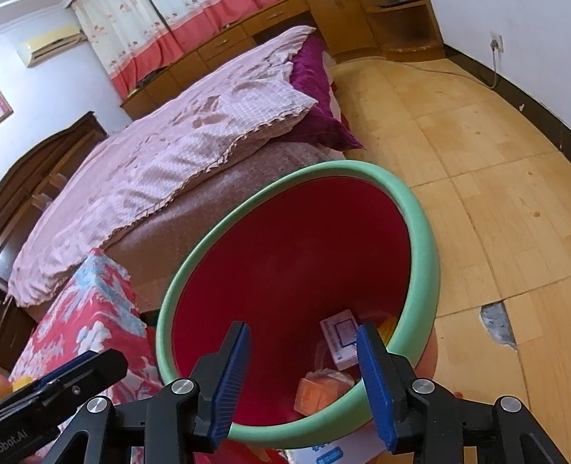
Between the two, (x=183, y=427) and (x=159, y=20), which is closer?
(x=183, y=427)

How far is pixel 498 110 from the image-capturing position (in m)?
1.03

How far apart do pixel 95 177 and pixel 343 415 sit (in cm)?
197.1

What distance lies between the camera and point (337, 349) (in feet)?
1.25

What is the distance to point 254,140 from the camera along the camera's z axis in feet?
1.89

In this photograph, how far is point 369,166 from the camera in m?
0.23

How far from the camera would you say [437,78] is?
1.46 m

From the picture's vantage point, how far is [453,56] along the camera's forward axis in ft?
4.90

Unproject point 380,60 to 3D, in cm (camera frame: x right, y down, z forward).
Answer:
(73.1, -139.8, 205.2)

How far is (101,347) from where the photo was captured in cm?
25.3

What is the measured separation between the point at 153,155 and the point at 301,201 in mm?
858

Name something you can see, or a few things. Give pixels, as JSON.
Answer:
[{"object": "orange box", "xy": [320, 392]}]

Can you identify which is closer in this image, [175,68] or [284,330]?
[284,330]

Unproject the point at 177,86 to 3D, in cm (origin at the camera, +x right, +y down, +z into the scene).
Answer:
(-113.6, -152.1, 271.3)

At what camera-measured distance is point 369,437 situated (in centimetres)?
31.0

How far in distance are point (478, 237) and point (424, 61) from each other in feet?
5.44

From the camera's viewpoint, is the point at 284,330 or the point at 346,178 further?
the point at 284,330

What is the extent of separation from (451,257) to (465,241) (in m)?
0.07
